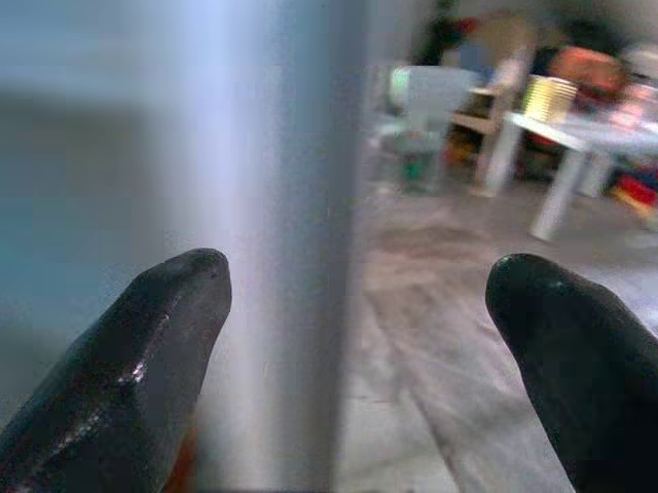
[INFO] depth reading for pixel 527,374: 88 mm
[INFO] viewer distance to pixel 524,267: 90 mm
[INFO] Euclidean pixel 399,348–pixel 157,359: 1160 mm
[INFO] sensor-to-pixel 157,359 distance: 64 mm
